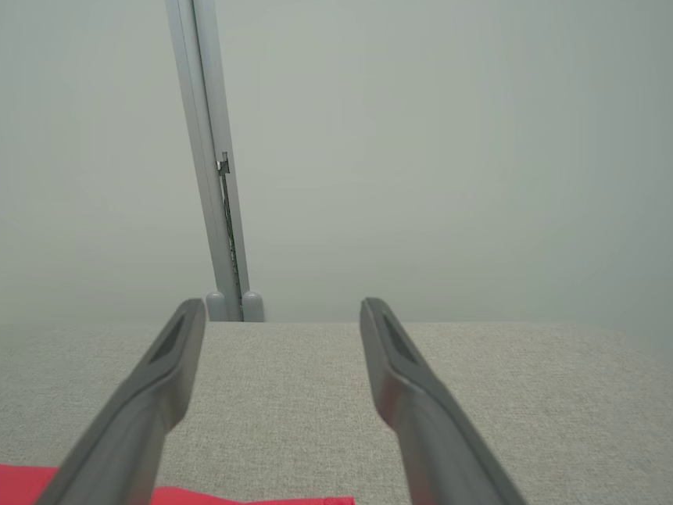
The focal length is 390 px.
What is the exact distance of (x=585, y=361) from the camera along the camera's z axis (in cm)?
35.5

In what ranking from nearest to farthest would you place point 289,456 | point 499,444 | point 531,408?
1. point 289,456
2. point 499,444
3. point 531,408

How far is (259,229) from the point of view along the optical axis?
0.658 m

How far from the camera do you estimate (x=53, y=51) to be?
543 millimetres

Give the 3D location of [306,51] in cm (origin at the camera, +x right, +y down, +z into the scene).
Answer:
(-4.4, -28.3, 55.8)

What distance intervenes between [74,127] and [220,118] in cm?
24.7

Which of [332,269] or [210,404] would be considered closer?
[210,404]

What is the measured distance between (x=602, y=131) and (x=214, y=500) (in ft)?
2.190

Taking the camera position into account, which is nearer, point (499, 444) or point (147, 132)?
point (499, 444)

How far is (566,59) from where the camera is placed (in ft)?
1.860

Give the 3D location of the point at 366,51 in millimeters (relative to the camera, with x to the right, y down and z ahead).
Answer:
(40, -277, 561)

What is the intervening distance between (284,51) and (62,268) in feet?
1.855

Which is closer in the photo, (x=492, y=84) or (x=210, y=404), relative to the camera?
(x=210, y=404)

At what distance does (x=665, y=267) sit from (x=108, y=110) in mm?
922

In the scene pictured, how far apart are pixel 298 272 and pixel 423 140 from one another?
0.951 feet

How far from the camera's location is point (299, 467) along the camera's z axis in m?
0.235

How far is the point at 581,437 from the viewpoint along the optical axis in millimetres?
273

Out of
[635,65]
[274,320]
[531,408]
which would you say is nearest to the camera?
[531,408]

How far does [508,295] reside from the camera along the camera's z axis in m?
0.702

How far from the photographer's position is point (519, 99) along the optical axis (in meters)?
0.586

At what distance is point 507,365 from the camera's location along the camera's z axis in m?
0.345

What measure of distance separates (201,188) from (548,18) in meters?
0.539

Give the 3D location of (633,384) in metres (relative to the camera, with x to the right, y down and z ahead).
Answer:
(0.230, 0.103, 0.326)
